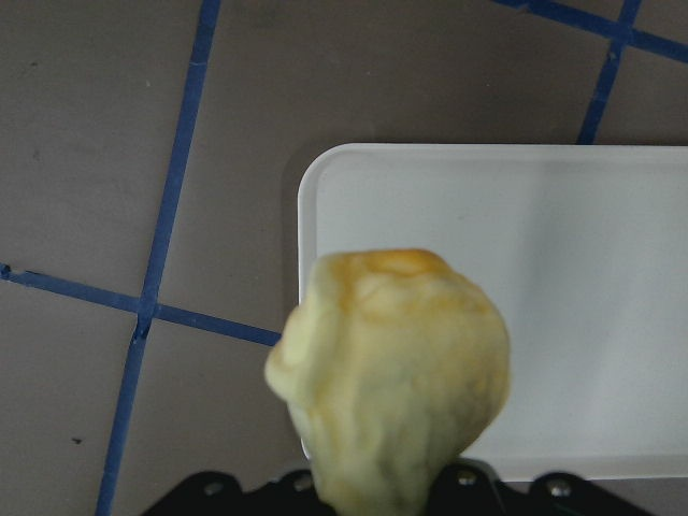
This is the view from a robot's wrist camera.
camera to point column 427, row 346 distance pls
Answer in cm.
11.8 cm

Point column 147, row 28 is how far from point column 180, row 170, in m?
0.082 m

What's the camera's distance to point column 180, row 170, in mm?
304 mm

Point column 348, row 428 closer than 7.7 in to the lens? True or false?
true

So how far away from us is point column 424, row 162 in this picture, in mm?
305 mm

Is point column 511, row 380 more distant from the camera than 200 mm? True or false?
true

